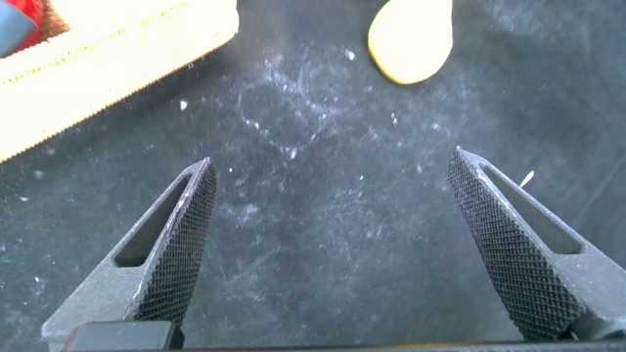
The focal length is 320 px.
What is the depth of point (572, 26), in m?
0.393
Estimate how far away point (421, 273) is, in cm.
24.8
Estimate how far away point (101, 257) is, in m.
0.198
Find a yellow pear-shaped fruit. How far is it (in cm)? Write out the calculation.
Pixel: (409, 37)
Edge pixels: (368, 42), (452, 42)
Apparent span = 452 - 368 = 84 px
Real span ≈ 7.1 cm
Depth = focal length * real span / apparent span = 320 * 7.1 / 84 = 27.0 cm
